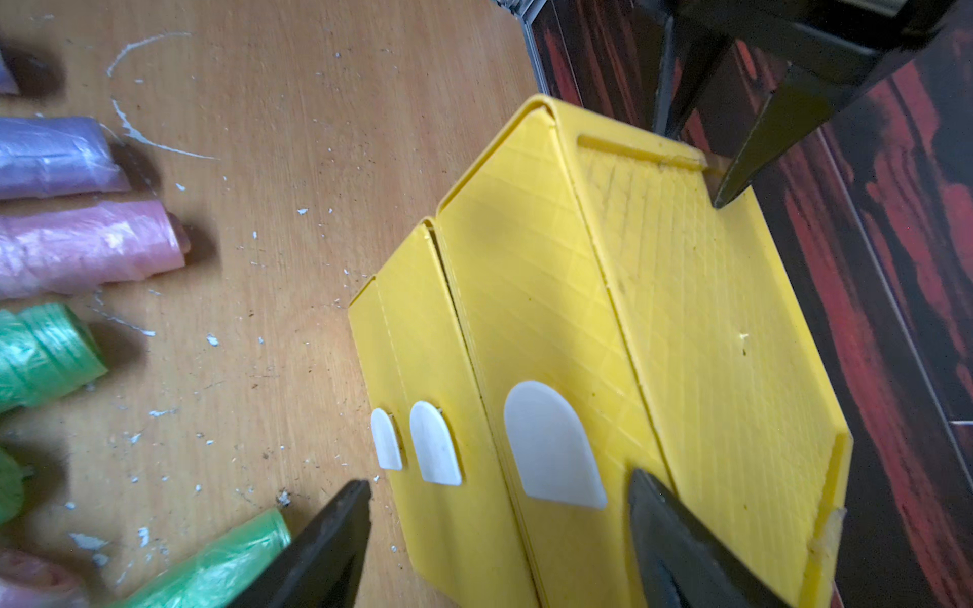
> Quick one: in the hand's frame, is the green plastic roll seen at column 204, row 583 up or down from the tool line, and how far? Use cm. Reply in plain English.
The up/down move of the end effector in its own frame that lines it up with the green plastic roll seen at column 204, row 583 is 9.7 cm down.
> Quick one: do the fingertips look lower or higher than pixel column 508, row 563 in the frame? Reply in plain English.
In the frame, the fingertips appear higher than pixel column 508, row 563.
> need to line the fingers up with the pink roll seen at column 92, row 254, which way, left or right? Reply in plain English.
From the hand's current position, the pink roll seen at column 92, row 254 is to the left.
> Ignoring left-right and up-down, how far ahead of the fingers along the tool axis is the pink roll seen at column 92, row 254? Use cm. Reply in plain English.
Projected onto the approach axis, the distance from the fingertips to the pink roll seen at column 92, row 254 comes to 10.1 cm.
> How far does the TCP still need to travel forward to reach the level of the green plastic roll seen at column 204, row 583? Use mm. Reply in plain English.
Projected onto the approach axis, the distance from the fingertips to the green plastic roll seen at column 204, row 583 comes to 26 mm.
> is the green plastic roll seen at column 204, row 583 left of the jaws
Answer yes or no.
yes
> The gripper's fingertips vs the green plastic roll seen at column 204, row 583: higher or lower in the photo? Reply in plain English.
In the photo, the gripper's fingertips appear higher than the green plastic roll seen at column 204, row 583.
